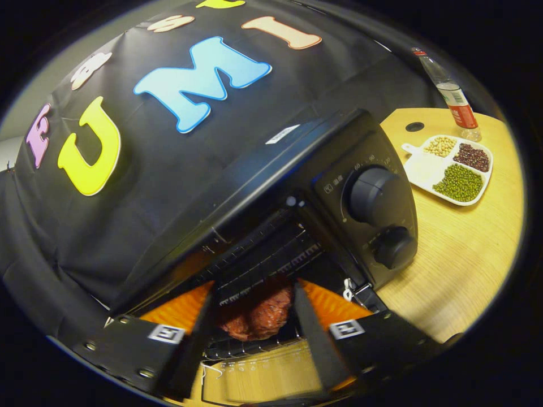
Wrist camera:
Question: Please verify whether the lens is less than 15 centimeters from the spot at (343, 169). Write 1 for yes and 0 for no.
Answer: 1

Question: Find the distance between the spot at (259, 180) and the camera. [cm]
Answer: 9.0

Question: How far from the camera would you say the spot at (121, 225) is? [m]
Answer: 0.418

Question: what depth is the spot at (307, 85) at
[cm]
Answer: 37.7

